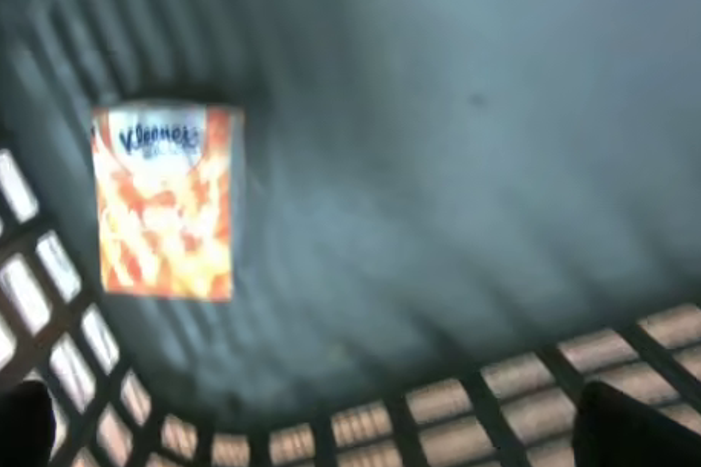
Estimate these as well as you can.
A grasp on the blurred tissue pack requires a jaw opening of about 5.1 cm.
The longest visible dimension of the blurred tissue pack is 7.5 cm.
